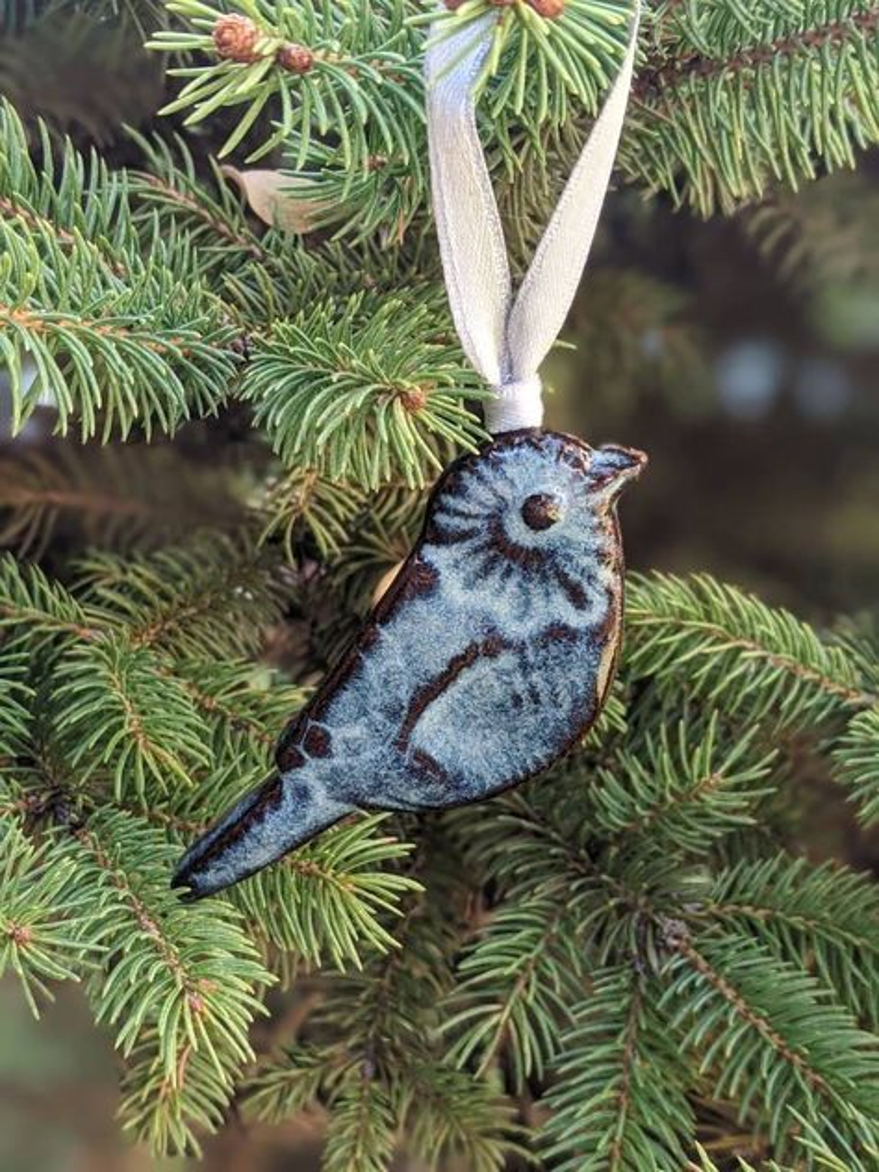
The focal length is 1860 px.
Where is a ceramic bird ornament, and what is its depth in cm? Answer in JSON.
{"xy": [455, 655], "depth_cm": 26.6}
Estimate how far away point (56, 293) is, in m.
0.251
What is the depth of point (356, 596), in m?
0.331
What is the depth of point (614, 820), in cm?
30.2
